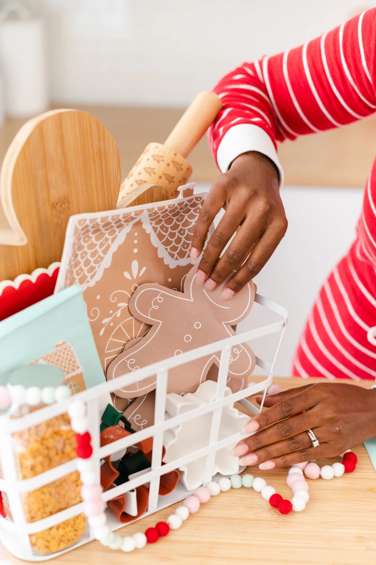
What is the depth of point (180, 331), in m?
1.434
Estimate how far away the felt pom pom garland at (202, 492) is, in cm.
137.6
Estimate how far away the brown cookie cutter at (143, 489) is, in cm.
136.4
